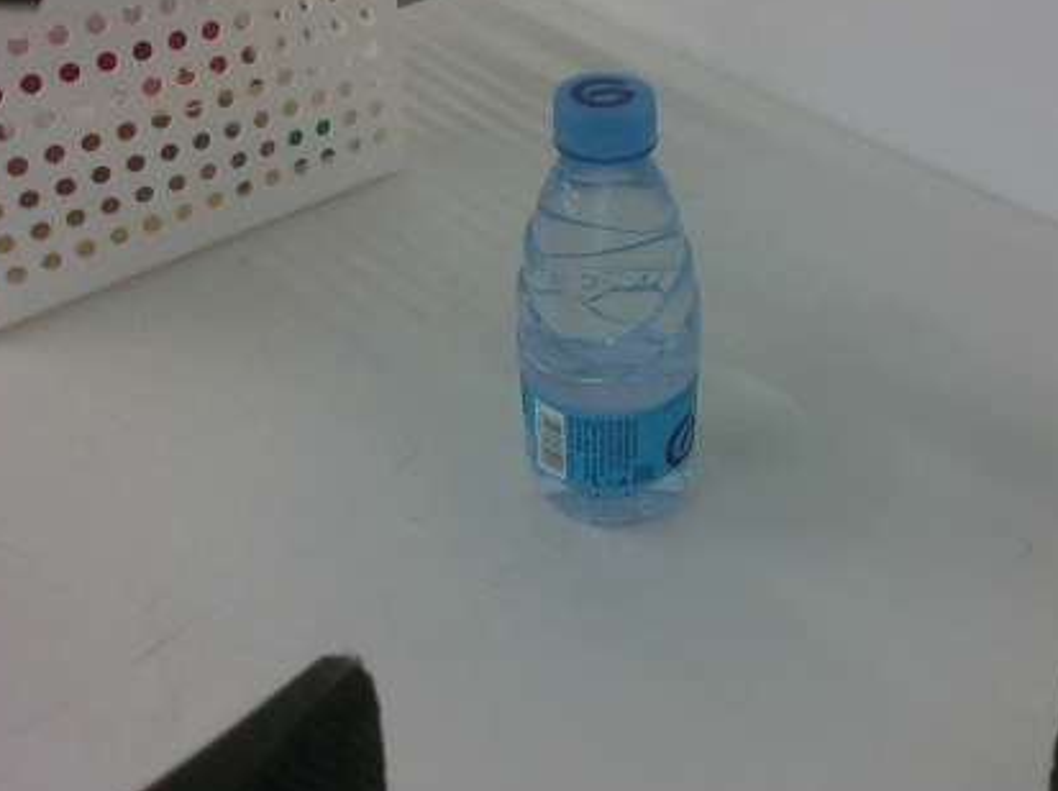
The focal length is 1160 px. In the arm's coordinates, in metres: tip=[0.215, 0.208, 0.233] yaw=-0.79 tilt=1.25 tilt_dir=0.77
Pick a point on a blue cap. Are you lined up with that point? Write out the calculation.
Blue cap: pixel (603, 101)
Where the gripper would land, going straight down: below the image
Offset right in the image ≈ -0.025 m
Offset up in the image ≈ 0.255 m
Image right, in the arm's axes = (cos(yaw), sin(yaw)) = (cos(-0.79), sin(-0.79)) = (0.704, -0.710)
Image up, in the arm's axes = (-sin(yaw), cos(yaw)) = (0.710, 0.704)
Move = offset right * image right + offset up * image up = -0.025 * (0.704, -0.710) + 0.255 * (0.710, 0.704) = (0.163, 0.197) m
Goal = tip + move = (0.215, 0.208) + (0.163, 0.197) = (0.378, 0.405) m
Length of the move = sqrt(0.163^2 + 0.197^2) = 0.256 m
Lined up (within 0.02 m)? 0.256 >= 0.02, so no
